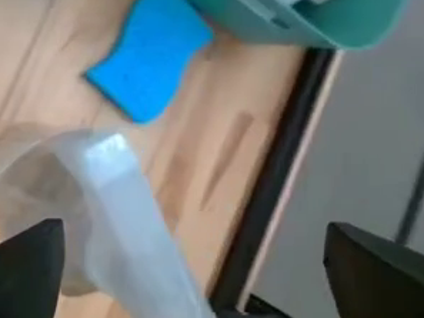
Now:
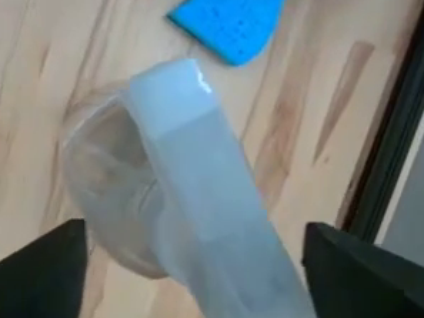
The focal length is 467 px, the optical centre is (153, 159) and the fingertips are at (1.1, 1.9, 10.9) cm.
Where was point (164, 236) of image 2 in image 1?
[93, 257]
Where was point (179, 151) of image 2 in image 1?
[114, 198]
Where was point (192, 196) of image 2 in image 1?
[123, 228]
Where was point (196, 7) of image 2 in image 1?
[109, 70]
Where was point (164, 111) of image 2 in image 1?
[103, 168]
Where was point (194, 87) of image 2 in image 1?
[123, 151]
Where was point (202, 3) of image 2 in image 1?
[114, 67]
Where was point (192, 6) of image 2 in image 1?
[105, 68]
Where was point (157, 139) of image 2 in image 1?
[99, 188]
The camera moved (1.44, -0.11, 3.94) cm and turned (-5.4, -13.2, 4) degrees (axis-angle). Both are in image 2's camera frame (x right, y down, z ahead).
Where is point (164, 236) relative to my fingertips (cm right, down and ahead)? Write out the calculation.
Same point in image 1: (93, 257)
Lens distortion: small
Corrected for the turn = (93, 257) rotated by (5.4, 13.2, -4) degrees = (207, 212)
Parallax in x = 207 - 164 = 43 px
Pixels from centre = 207 - 153 = 54 px
Depth = (focal length * move right - pixels from centre * move ahead) / parallax = (467 * 1.44 - 54 * 3.94) / 43 = (672.48 - 212.76) / 43 = 459.72 / 43 = 10.7 cm
Right of the camera = (x - centre x) * depth / focal length = (164 - 153) * 10.7 / 467 = 0.3 cm
Down from the camera = (y - centre y) * depth / focal length = (236 - 159) * 10.7 / 467 = 1.8 cm
Offset = (right, down, depth) - fingertips = (0.3, 1.8, 10.7) - (1.1, 1.9, 10.9) = (-0.8, -0.1, -0.2) cm
Between the fingers? yes
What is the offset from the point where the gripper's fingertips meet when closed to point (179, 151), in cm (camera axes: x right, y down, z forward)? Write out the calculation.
Same point in image 1: (114, 198)
Lens distortion: small
Corrected for the turn = (114, 198) rotated by (5.4, 13.2, -4) degrees = (223, 153)
Parallax in x = 223 - 179 = 44 px
Pixels from centre = 223 - 153 = 70 px
Depth = (focal length * move right - pixels from centre * move ahead) / parallax = (467 * 1.44 - 70 * 3.94) / 44 = (672.48 - 275.8) / 44 = 396.68 / 44 = 9.0 cm
Right of the camera = (x - centre x) * depth / focal length = (179 - 153) * 9.0 / 467 = 0.5 cm
Down from the camera = (y - centre y) * depth / focal length = (151 - 159) * 9.0 / 467 = -0.2 cm
Offset = (right, down, depth) - fingertips = (0.5, -0.2, 9.0) - (1.1, 1.9, 10.9) = (-0.6, -2.1, -1.9) cm
Between the fingers? no
